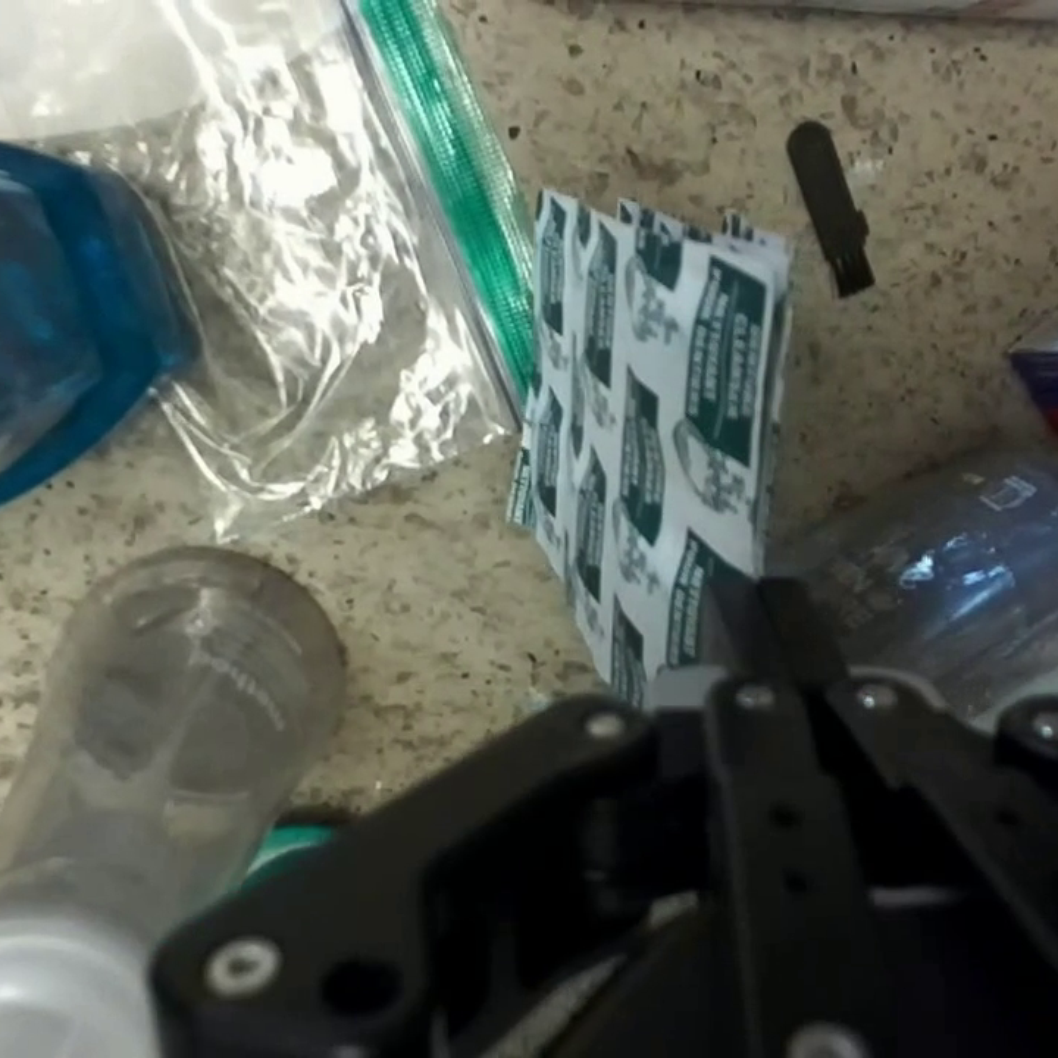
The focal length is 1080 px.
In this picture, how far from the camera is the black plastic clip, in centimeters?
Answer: 30.1cm
